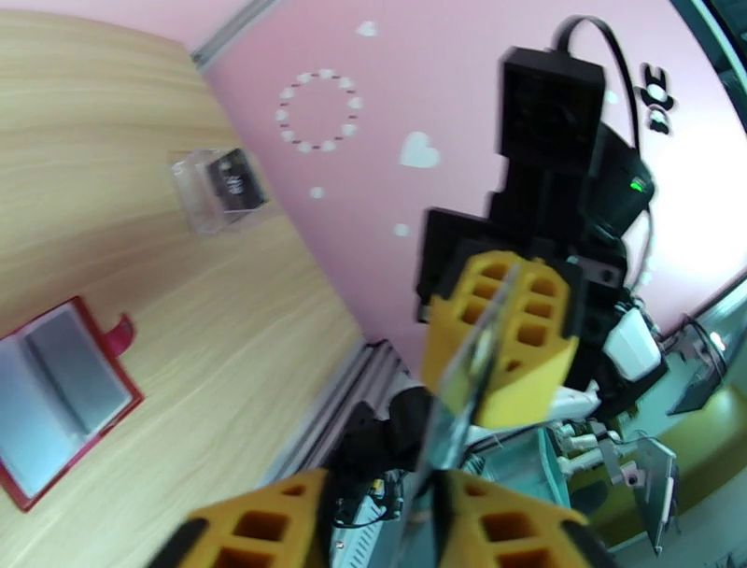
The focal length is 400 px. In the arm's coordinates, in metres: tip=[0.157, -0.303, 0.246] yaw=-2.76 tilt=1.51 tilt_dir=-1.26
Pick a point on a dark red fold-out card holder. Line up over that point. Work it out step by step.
Dark red fold-out card holder: pixel (65, 391)
Spot straight below the gripper: (99, 537)
Error right in the picture ≈ -0.069 m
Error up in the picture ≈ 0.080 m
Picture right, in the arm's axes = (cos(yaw), sin(yaw)) = (cos(-2.76), sin(-2.76)) = (-0.928, -0.372)
Picture up, in the arm's axes = (-sin(yaw), cos(yaw)) = (0.372, -0.928)
Move = error right · picture right + error up · picture up = -0.069 · (-0.928, -0.372) + 0.080 · (0.372, -0.928) = (0.094, -0.049) m
New position = tip + move = (0.157, -0.303) + (0.094, -0.049) = (0.251, -0.352) m
Distance to move = √(0.094² + (-0.049)²) = 0.106 m
Lined up to begin with (within 0.02 m)? 0.106 ≥ 0.02, so no
